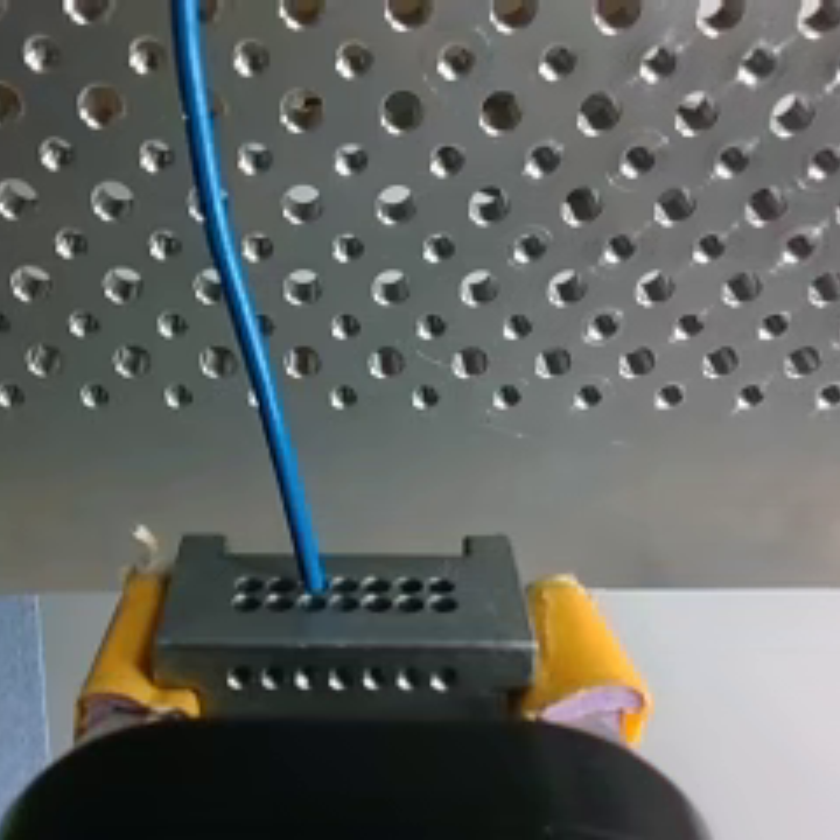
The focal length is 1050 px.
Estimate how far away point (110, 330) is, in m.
0.243
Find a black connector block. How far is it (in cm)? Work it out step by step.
Location: (341, 621)
Endpoints: (159, 626), (526, 626)
Size in the image = 526 − 159 = 367 px
True size ≈ 4.1 cm
Depth = focal length × true size ÷ size in the image = 1050 × 4.1 ÷ 367 = 11.7 cm
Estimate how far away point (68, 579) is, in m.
0.292
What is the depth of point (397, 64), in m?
0.208
